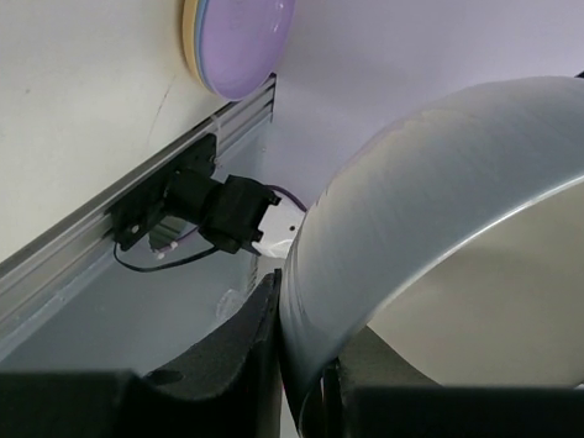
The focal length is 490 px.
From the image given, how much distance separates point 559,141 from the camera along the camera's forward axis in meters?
0.08

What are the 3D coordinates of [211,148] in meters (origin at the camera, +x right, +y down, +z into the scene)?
(-0.110, -0.097, 0.682)

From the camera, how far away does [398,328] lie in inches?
6.27

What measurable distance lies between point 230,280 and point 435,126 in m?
0.95

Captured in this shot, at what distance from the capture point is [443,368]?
16.1 centimetres

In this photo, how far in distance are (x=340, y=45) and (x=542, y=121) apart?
0.69 meters

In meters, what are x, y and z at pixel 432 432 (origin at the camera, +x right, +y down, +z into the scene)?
(0.009, 0.014, 0.030)

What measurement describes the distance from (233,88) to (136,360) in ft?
1.45

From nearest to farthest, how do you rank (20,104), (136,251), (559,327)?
(559,327) → (20,104) → (136,251)

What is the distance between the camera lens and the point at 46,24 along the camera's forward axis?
0.38 m

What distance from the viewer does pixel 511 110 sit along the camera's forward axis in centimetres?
9.3

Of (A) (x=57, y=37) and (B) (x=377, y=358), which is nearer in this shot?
(B) (x=377, y=358)

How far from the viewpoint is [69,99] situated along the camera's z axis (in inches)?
16.87

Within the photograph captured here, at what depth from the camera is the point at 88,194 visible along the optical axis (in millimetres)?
501

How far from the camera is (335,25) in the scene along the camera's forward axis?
71.3 centimetres

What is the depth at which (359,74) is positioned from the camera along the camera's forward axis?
0.74m

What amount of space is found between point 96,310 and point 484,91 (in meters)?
0.58

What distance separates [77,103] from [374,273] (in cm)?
42.2

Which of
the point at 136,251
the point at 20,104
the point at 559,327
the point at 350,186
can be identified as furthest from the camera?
the point at 136,251

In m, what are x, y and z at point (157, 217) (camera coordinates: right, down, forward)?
(-0.167, -0.001, 0.617)

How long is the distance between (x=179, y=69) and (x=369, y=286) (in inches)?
20.66

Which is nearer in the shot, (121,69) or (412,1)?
(121,69)

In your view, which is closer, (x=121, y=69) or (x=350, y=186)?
(x=350, y=186)
